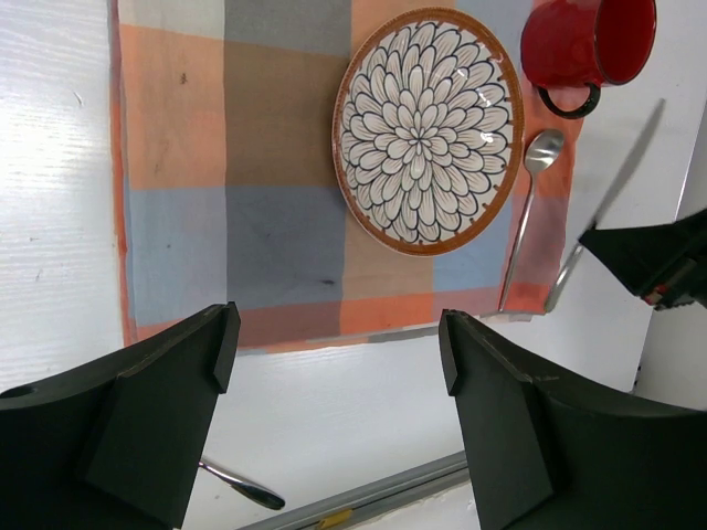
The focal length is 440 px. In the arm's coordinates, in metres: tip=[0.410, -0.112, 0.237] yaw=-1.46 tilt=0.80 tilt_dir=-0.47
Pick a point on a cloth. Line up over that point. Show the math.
Cloth: at (232, 204)
Spot straight below the gripper: (210, 232)
Offset right in the picture ≈ 0.017 m
Offset up in the picture ≈ 0.020 m
Picture right, in the arm's axes = (cos(yaw), sin(yaw)) = (cos(-1.46), sin(-1.46)) = (0.111, -0.994)
Picture up, in the arm's axes = (-sin(yaw), cos(yaw)) = (0.994, 0.111)
Move = offset right × picture right + offset up × picture up = 0.017 × (0.111, -0.994) + 0.020 × (0.994, 0.111) = (0.022, -0.015) m
New position = tip + move = (0.410, -0.112) + (0.022, -0.015) = (0.432, -0.127) m
Length of the move = √(0.022² + (-0.015)²) = 0.027 m
Lined up before the move (within 0.02 m)? 0.027 ≥ 0.02, so no
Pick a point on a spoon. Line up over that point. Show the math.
Spoon: at (544, 151)
Spot straight below the gripper: (210, 232)
Offset right in the picture ≈ 0.349 m
Offset up in the picture ≈ 0.066 m
Picture right, in the arm's axes = (cos(yaw), sin(yaw)) = (cos(-1.46), sin(-1.46)) = (0.111, -0.994)
Picture up, in the arm's axes = (-sin(yaw), cos(yaw)) = (0.994, 0.111)
Move = offset right × picture right + offset up × picture up = 0.349 × (0.111, -0.994) + 0.066 × (0.994, 0.111) = (0.104, -0.340) m
New position = tip + move = (0.410, -0.112) + (0.104, -0.340) = (0.514, -0.452) m
Length of the move = √(0.104² + (-0.340)²) = 0.356 m
Lined up before the move (within 0.02 m)? 0.356 ≥ 0.02, so no
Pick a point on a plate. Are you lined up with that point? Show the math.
Plate: at (428, 127)
Spot straight below the gripper: (210, 232)
Offset right in the picture ≈ 0.199 m
Offset up in the picture ≈ 0.085 m
Picture right, in the arm's axes = (cos(yaw), sin(yaw)) = (cos(-1.46), sin(-1.46)) = (0.111, -0.994)
Picture up, in the arm's axes = (-sin(yaw), cos(yaw)) = (0.994, 0.111)
Move = offset right × picture right + offset up × picture up = 0.199 × (0.111, -0.994) + 0.085 × (0.994, 0.111) = (0.107, -0.188) m
New position = tip + move = (0.410, -0.112) + (0.107, -0.188) = (0.517, -0.300) m
Length of the move = √(0.107² + (-0.188)²) = 0.216 m
Lined up (within 0.02 m)? 0.216 ≥ 0.02, so no
